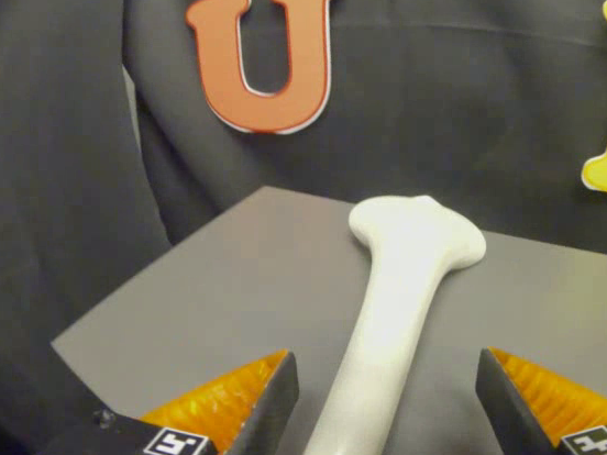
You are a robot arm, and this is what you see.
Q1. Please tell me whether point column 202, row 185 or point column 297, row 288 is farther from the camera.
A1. Point column 202, row 185.

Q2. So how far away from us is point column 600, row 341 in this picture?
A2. Approx. 12.7 cm.

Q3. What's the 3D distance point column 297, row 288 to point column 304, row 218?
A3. Approx. 8.4 cm.

